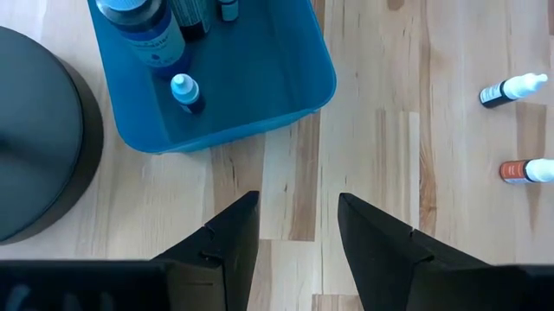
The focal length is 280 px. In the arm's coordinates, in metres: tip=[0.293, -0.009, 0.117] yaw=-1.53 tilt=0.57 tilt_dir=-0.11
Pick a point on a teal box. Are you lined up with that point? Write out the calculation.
Teal box: at (217, 79)
Spot straight below the gripper: (278, 213)
Gap right in the image ≈ -0.051 m
Gap up in the image ≈ 0.108 m
Image right, in the arm's axes = (cos(yaw), sin(yaw)) = (cos(-1.53), sin(-1.53)) = (0.041, -0.999)
Image up, in the arm's axes = (-sin(yaw), cos(yaw)) = (0.999, 0.041)
Move = gap right × image right + gap up × image up = -0.051 × (0.041, -0.999) + 0.108 × (0.999, 0.041) = (0.106, 0.055) m
New position = tip + move = (0.293, -0.009) + (0.106, 0.055) = (0.399, 0.046) m
Length of the move = √(0.106² + 0.055²) = 0.119 m
Lined up (within 0.02 m)? 0.119 ≥ 0.02, so no
